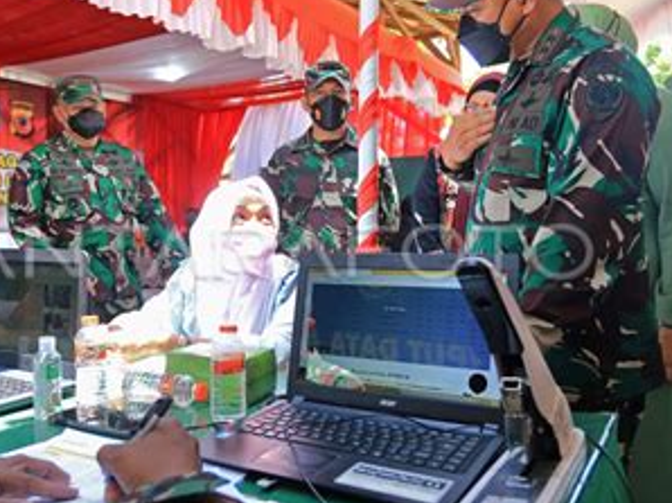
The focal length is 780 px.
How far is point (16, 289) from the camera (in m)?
1.431
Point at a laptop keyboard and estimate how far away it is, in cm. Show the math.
Pixel: (370, 436)
Edge pixels: (249, 418), (476, 454)
Size in the image = sqrt((476 - 249)**2 + (454 - 418)**2) = 230 px
Real size ~ 28.4 cm
Depth = focal length * real size / size in the image = 780 * 28.4 / 230 = 96.3 cm
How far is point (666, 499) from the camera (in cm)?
152.3
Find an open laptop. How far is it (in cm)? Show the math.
Pixel: (379, 386)
Edge pixels: (307, 479), (458, 280)
Size in the image = sqrt((458 - 307)**2 + (479 - 280)**2) = 250 px
Real size ~ 32.4 cm
Depth = focal length * real size / size in the image = 780 * 32.4 / 250 = 101.1 cm
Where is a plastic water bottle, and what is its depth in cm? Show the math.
Pixel: (89, 368)
Edge pixels: (89, 316), (89, 422)
Size in the image = 422 - 316 = 106 px
Real size ~ 16.9 cm
Depth = focal length * real size / size in the image = 780 * 16.9 / 106 = 124.4 cm
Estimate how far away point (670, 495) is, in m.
1.523
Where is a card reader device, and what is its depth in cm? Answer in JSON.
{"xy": [528, 434], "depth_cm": 87.4}
